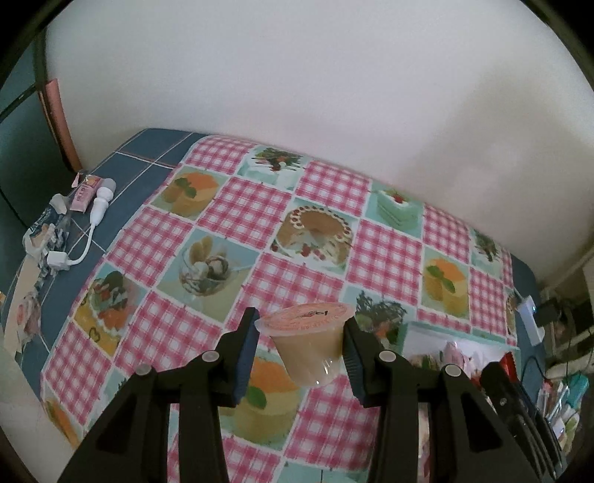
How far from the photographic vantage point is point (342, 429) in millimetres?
210

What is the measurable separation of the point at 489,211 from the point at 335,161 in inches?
14.78

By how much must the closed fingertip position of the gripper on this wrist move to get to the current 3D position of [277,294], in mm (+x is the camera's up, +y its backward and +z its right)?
(-16, -168, -24)

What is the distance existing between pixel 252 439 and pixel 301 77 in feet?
1.844

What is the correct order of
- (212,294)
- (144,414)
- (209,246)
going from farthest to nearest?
(209,246) > (212,294) > (144,414)

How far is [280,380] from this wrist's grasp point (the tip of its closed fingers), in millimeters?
156

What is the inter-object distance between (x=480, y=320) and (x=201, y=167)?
61.2 centimetres

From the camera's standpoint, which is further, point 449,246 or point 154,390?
point 449,246

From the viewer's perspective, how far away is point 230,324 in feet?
0.881

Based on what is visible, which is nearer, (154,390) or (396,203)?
(154,390)

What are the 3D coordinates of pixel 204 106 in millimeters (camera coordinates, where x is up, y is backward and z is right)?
(361, -437, -223)

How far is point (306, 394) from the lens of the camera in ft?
0.761

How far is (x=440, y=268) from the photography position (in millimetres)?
347

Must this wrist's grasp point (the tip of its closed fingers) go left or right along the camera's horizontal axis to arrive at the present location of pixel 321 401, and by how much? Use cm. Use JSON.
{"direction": "right", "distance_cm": 3.1}

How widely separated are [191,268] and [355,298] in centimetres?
23.6

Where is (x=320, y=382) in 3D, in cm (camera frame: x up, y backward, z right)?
(-6.0, -9.7, 1.2)

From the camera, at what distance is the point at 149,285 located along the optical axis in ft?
0.911

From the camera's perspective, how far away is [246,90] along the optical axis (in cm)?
38.2

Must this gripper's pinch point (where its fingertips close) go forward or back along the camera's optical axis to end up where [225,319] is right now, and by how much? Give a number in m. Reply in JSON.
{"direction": "forward", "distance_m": 0.141}

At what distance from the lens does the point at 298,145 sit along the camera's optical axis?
45.0cm

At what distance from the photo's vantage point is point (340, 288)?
0.312 m

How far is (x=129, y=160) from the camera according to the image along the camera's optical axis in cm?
42.7

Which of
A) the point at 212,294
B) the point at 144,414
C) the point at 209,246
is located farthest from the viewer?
the point at 209,246

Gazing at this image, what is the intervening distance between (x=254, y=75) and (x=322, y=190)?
0.284 metres

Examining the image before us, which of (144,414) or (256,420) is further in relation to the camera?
(256,420)

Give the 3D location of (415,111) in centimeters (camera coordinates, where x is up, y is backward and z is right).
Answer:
(25.6, -30.5, 21.1)

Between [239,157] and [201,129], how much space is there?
0.205 m
